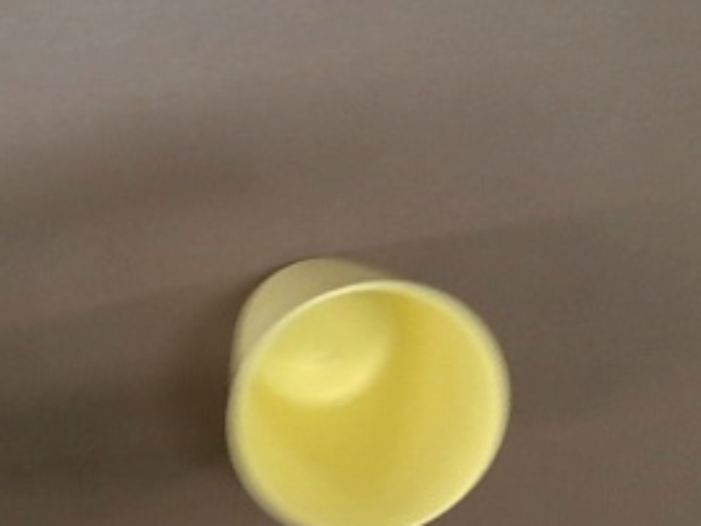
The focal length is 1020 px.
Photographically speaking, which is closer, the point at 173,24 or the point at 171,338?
the point at 173,24

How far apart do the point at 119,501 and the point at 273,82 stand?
15.9 cm

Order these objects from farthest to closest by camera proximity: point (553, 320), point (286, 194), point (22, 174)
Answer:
point (553, 320)
point (286, 194)
point (22, 174)

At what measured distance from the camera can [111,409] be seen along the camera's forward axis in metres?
0.35

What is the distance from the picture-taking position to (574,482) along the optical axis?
1.314 ft

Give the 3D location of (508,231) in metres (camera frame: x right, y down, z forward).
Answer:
(0.054, -0.010, 0.370)

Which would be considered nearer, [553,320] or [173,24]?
[173,24]

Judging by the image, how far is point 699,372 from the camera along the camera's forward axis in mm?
400

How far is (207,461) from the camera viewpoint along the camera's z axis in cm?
36.6

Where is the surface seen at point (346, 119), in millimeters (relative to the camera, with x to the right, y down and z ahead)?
(-2, -47, 348)

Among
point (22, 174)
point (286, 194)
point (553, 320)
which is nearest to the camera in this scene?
point (22, 174)

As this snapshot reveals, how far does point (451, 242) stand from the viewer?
1.203 feet

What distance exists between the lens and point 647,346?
392 millimetres

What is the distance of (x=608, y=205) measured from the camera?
1.233 ft

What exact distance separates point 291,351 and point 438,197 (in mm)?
73

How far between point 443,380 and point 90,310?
4.78 inches

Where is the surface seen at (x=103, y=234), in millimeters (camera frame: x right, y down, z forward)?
(-84, -10, 338)

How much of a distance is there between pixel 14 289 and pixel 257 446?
100mm

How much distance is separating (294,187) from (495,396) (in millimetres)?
103

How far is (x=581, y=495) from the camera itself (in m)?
0.40

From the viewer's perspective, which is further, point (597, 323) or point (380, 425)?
point (597, 323)

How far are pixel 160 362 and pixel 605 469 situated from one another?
177 mm

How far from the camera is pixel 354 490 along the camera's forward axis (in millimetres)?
322
